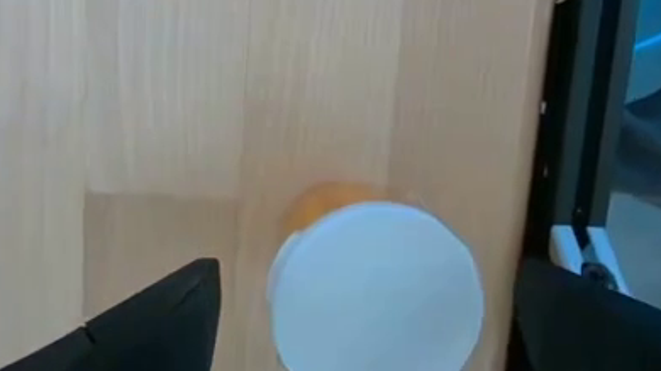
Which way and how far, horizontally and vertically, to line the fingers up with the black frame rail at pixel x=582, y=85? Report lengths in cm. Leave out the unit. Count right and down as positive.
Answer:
(7.5, -2.8)
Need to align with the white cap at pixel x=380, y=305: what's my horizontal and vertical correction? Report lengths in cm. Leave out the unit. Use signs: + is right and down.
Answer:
(0.3, 0.3)
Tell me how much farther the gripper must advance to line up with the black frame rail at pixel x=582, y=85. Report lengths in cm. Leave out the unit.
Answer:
8.0
